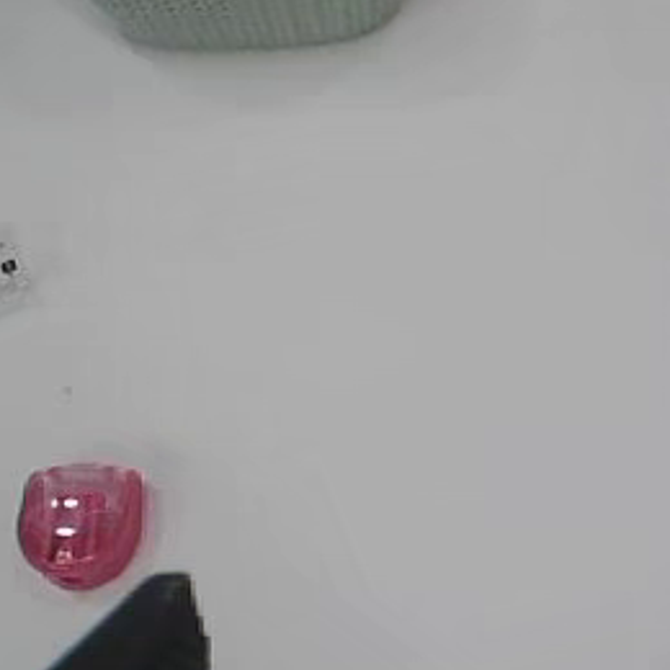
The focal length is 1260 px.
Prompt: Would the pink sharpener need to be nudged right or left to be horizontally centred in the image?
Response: right

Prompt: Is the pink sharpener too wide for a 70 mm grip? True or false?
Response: false

